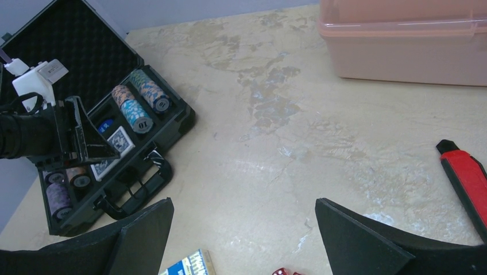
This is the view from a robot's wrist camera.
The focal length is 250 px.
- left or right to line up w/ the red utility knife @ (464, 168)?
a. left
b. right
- b
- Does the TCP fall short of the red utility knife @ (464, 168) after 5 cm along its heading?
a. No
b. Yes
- b
